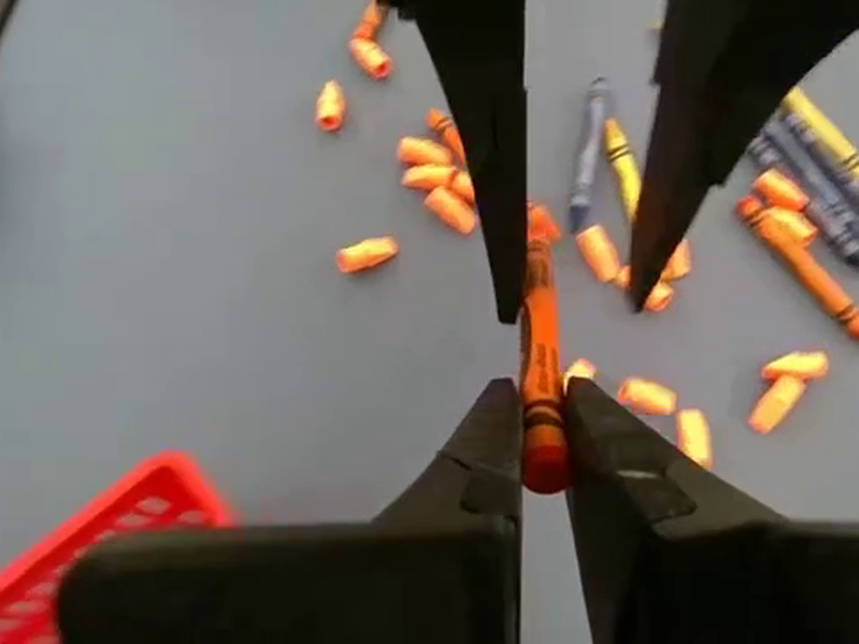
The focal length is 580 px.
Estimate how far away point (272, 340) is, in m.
0.25
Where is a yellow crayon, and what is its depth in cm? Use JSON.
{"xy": [852, 161], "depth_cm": 29.8}
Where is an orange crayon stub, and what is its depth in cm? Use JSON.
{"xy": [371, 251], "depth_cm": 25.9}
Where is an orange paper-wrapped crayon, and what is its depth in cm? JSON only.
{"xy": [331, 99], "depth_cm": 28.9}
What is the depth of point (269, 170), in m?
0.28
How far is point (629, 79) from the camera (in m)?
0.32
